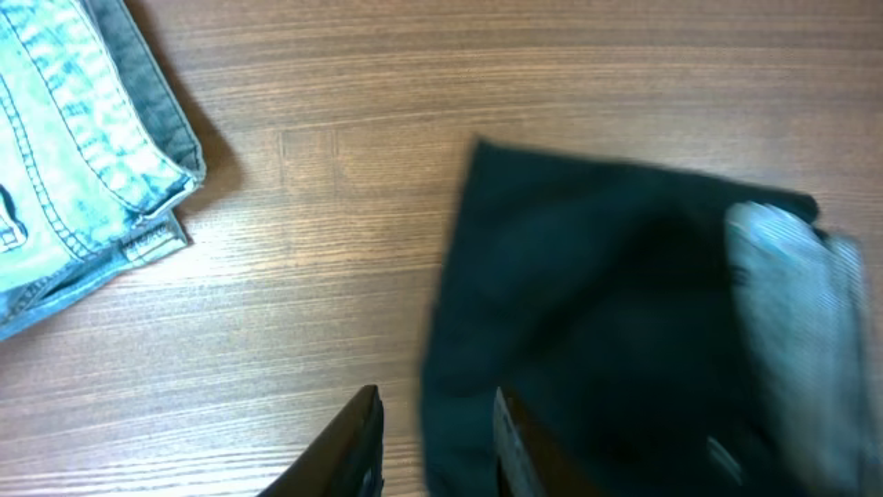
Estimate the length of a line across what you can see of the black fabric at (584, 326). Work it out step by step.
Actual size: about 23.1 cm
Endpoints: (434, 317), (741, 337)
Apparent size = sqrt((741 - 434)^2 + (337 - 317)^2) = 308 px
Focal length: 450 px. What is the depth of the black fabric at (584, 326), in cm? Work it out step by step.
Distance = focal length * actual size / apparent size = 450 * 23.1 / 308 = 33.8 cm
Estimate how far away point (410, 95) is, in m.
0.312
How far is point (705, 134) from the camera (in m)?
0.339
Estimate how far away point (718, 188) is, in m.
0.339
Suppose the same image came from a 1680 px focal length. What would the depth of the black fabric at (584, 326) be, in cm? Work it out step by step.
Distance = focal length * actual size / apparent size = 1680 * 23.1 / 308 = 126.0 cm
